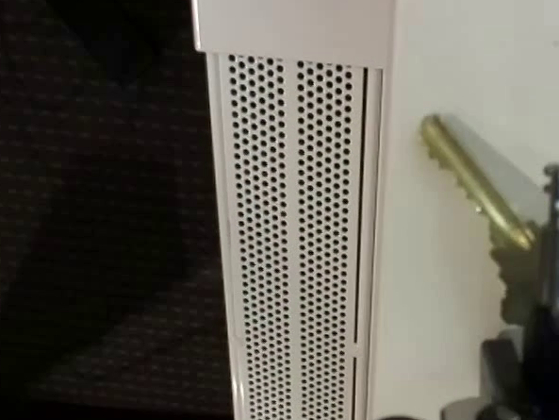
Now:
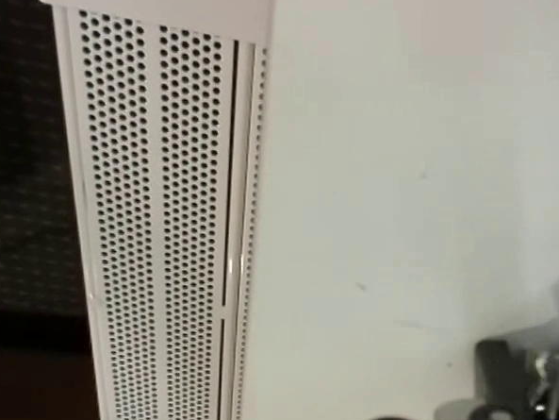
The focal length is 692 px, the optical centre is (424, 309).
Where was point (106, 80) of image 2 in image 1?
[250, 119]
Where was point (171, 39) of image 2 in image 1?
[307, 73]
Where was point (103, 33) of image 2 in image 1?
[248, 74]
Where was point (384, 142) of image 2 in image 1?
[520, 20]
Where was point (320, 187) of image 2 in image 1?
[456, 82]
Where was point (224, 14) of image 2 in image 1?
[355, 44]
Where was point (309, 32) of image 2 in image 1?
out of view
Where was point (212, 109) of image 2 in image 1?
[345, 138]
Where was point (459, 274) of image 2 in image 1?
out of view
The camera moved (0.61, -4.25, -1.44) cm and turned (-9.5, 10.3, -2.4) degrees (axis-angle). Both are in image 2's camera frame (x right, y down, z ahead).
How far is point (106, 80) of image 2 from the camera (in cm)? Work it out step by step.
Match in image 1: (250, 119)
Lens distortion: small
Without the rotation = (250, 119) rotated by (9.5, -10.3, 2.4) degrees = (105, -41)
Shift in y = -41 - 80 = -121 px
Pixels from centre = -41 - 309 = -350 px
Depth = (focal length * move down - pixels from centre * move ahead) / shift = (692 * (-4.25) - (-350) * (-1.44)) / (-121) = (-2941 - 504) / (-121) = -3445 / (-121) = 28.5 cm
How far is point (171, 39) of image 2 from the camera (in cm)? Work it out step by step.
Match in image 1: (307, 73)
Lens distortion: small
Without the rotation = (307, 73) rotated by (9.5, -10.3, 2.4) degrees = (173, -89)
Shift in y = -89 - 39 = -128 px
Pixels from centre = -89 - 309 = -398 px
Depth = (focal length * move down - pixels from centre * move ahead) / shift = (692 * (-4.25) - (-398) * (-1.44)) / (-128) = (-2941 - 573.12) / (-128) = -3514.12 / (-128) = 27.5 cm
